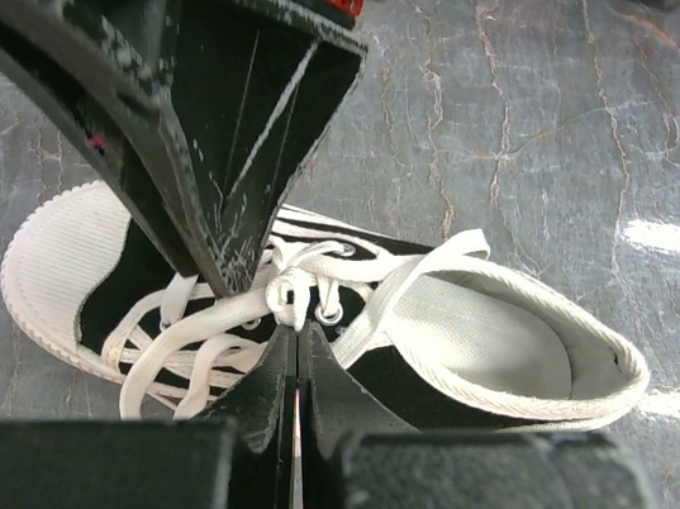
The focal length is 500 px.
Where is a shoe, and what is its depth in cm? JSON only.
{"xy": [456, 339], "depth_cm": 20.3}
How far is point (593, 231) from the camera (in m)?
0.267
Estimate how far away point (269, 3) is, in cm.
8.9
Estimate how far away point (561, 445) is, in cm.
3.3
